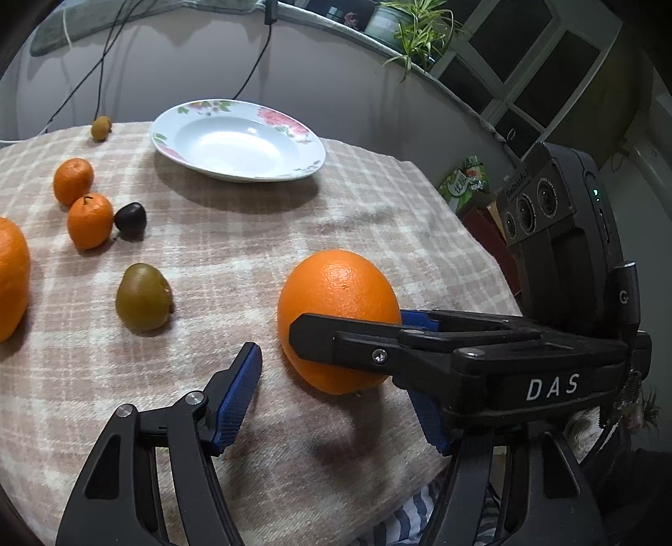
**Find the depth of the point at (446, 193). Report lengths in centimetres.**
About 78.8 cm from the camera.

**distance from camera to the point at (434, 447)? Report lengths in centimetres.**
It's 14.2 cm away.

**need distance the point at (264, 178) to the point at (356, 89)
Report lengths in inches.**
Best guess: 16.4 in.

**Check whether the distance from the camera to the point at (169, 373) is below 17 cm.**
yes

